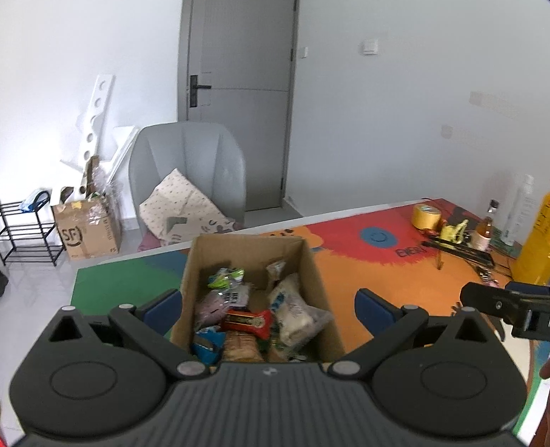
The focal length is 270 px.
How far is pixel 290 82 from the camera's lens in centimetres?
183.5

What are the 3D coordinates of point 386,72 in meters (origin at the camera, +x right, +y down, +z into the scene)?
(0.545, -0.736, 1.058)

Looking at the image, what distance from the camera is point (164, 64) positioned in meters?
1.404

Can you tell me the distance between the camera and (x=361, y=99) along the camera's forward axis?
126.0cm

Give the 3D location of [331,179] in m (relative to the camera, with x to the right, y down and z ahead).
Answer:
(0.359, -0.281, 1.641)

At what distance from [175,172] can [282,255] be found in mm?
746

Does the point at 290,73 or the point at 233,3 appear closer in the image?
the point at 233,3

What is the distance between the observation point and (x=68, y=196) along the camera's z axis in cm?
131.7

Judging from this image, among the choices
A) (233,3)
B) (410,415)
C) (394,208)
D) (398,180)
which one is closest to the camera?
(410,415)

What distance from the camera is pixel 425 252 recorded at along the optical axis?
1.754ft

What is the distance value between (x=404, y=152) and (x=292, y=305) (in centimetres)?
107.9

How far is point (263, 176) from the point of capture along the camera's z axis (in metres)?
2.133

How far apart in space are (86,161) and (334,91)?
1599 mm

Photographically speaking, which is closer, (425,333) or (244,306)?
(425,333)

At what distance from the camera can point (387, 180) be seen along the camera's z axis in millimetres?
1221

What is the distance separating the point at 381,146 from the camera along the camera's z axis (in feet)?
3.994

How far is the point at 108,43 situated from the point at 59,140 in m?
0.718

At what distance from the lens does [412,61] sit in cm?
90.3

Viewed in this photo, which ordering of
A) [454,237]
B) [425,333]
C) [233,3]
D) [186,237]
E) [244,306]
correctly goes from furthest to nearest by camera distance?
[233,3] > [186,237] > [454,237] > [244,306] > [425,333]

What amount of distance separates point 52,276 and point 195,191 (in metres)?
1.257

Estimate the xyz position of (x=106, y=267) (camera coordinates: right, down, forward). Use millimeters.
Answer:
(-309, 80, 412)

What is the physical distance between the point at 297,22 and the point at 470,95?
147.8 centimetres

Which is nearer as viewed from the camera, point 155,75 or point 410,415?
point 410,415
